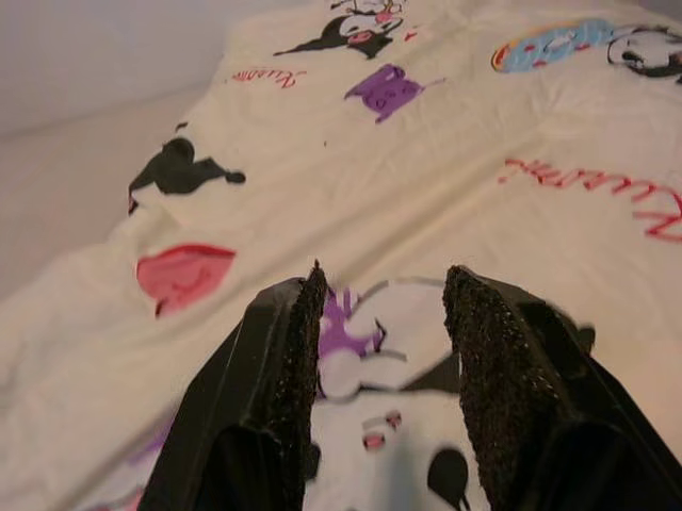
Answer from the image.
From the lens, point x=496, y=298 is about 8.2 cm away.
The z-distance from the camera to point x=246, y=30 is 83.0 cm.
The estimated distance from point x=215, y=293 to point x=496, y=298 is 23.5 cm.
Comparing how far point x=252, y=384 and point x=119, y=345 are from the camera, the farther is point x=119, y=345.
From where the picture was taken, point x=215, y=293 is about 28.8 cm away.
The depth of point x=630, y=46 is 42.4 cm.
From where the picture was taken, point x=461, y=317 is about 10.3 cm away.
